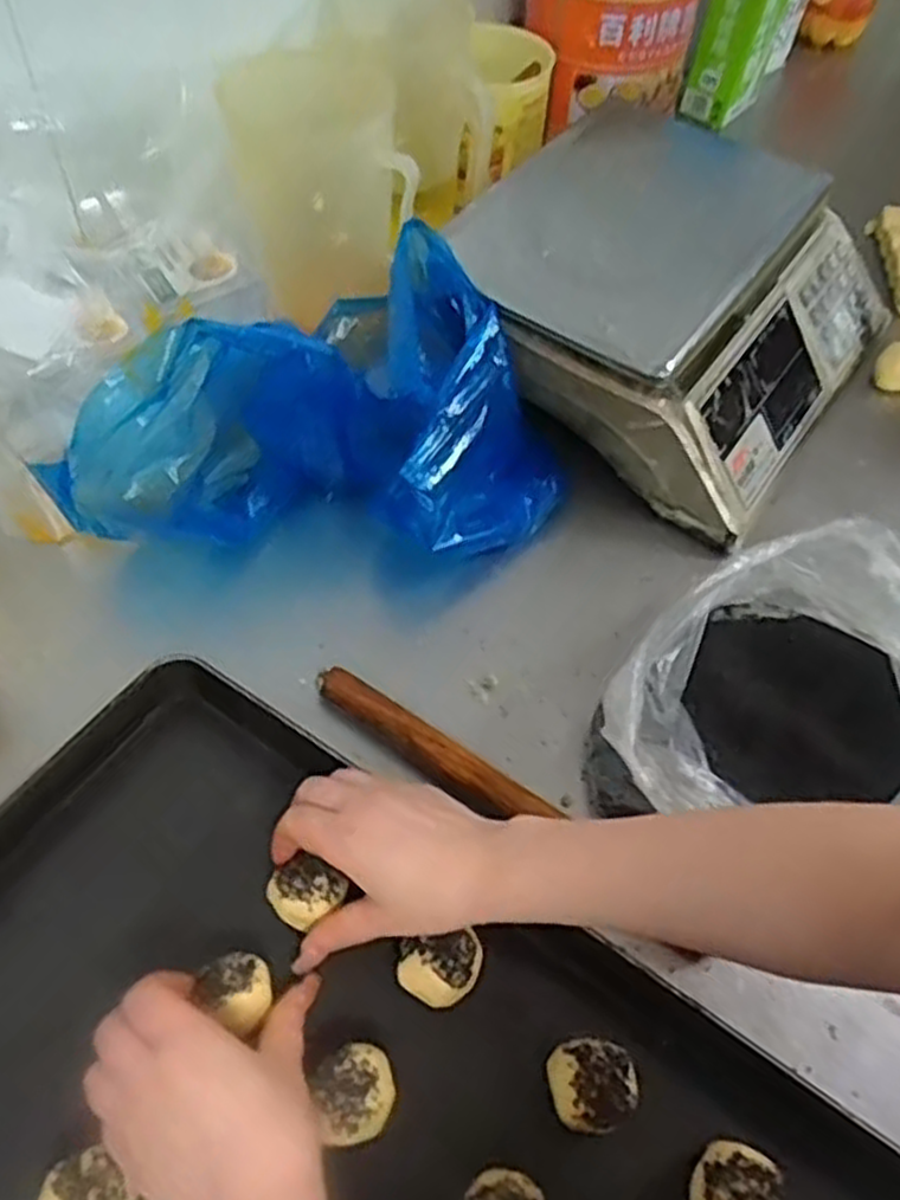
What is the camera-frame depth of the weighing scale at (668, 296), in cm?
76.0
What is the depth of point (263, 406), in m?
0.586
